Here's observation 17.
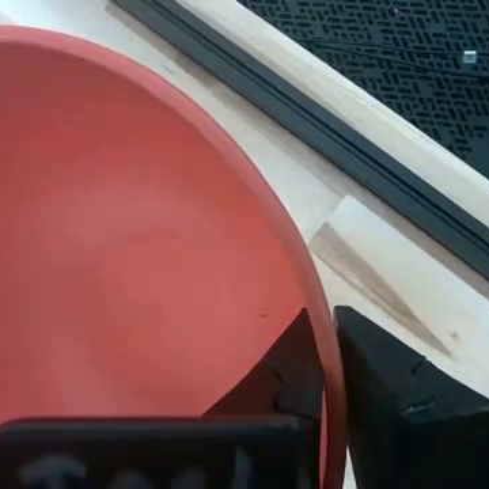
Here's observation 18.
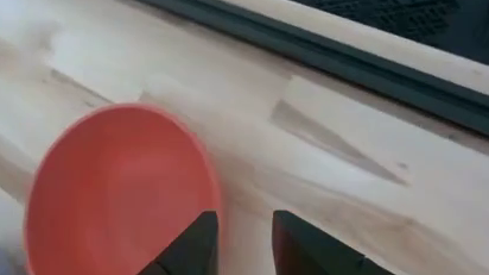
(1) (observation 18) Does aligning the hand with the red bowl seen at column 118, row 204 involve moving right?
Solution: nope
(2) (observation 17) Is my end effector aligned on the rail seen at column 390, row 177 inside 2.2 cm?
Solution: nope
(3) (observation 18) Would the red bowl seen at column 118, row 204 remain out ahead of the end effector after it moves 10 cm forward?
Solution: yep
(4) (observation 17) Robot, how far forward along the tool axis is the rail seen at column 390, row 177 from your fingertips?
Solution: 14.2 cm more.
